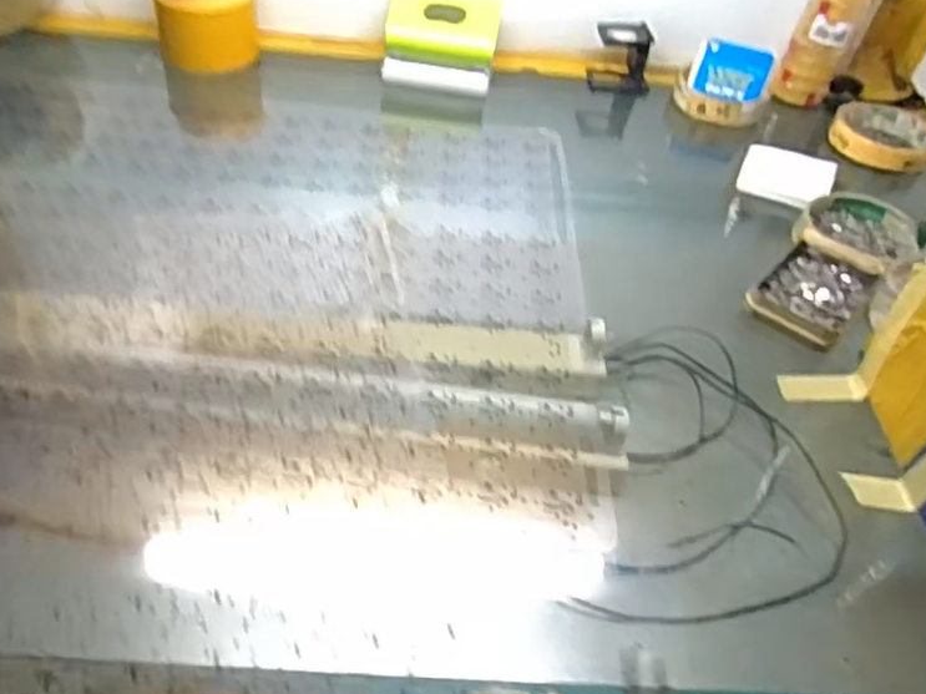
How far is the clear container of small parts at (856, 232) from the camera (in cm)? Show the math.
Opposite edges: (807, 207), (914, 255)
Actual size ≈ 8.7 cm
Size in the image = √((914 − 807)² + (255 − 207)²) = 117 px
Focal length ≈ 750 px
Distance from the camera = focal length × actual size / size in the image = 750 × 8.7 / 117 = 55.8 cm
